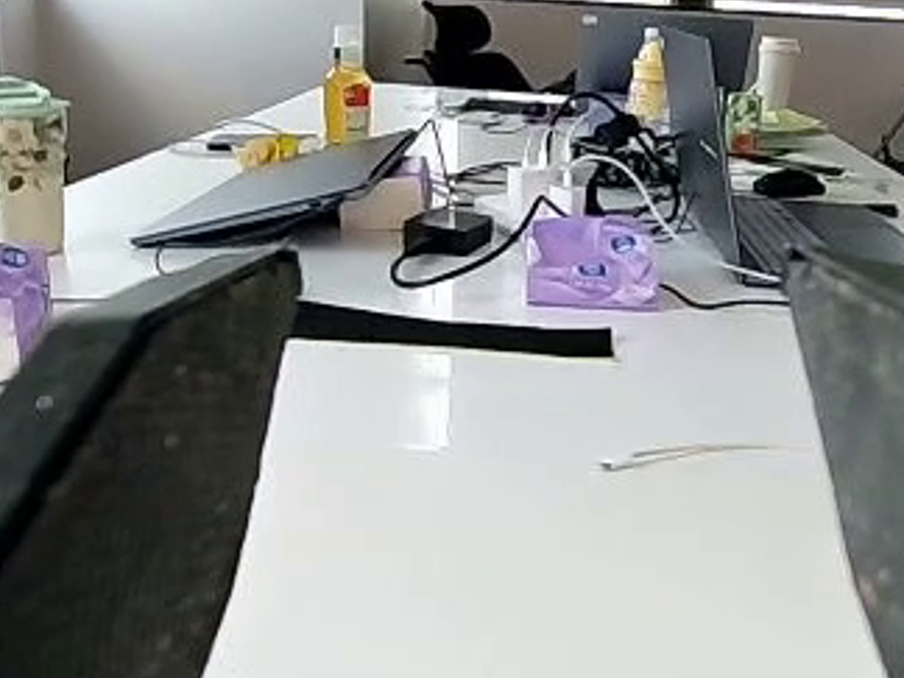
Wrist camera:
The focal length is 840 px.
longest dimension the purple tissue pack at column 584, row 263 113 mm.
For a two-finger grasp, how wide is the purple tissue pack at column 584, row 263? 81 mm.
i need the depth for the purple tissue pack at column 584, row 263 748 mm.
